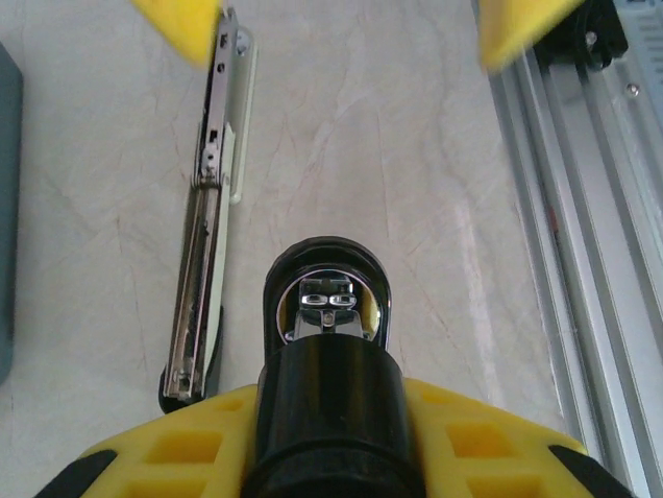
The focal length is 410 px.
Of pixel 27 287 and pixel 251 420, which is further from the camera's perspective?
pixel 27 287

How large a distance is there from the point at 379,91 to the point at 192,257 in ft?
0.625

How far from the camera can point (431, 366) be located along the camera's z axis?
25.5cm

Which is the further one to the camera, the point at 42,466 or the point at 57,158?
the point at 57,158

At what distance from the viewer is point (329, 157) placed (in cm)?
30.0

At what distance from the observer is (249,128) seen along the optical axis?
30.6 centimetres

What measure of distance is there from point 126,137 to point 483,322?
11.20 inches

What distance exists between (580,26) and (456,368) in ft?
0.923

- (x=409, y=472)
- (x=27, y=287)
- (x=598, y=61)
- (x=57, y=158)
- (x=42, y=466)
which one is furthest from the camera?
(x=598, y=61)

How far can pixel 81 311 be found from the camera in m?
0.260

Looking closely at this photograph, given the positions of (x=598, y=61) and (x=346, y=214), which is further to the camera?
(x=598, y=61)

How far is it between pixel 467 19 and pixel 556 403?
304mm

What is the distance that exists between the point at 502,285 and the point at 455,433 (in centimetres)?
22.4

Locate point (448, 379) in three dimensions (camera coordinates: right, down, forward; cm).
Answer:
(7.2, 8.0, 25.2)

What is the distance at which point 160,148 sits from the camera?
0.979 ft

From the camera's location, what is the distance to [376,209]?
0.287 m

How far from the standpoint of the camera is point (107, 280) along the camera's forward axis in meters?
0.267

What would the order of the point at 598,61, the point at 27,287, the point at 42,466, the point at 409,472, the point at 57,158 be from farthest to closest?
the point at 598,61, the point at 57,158, the point at 27,287, the point at 42,466, the point at 409,472

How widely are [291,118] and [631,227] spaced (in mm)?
256

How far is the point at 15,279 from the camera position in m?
0.263

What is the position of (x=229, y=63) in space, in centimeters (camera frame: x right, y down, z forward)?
(-7.3, -13.3, 29.1)

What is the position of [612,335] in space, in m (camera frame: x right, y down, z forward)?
(0.181, 0.056, 0.263)

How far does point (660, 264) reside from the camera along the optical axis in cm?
27.9
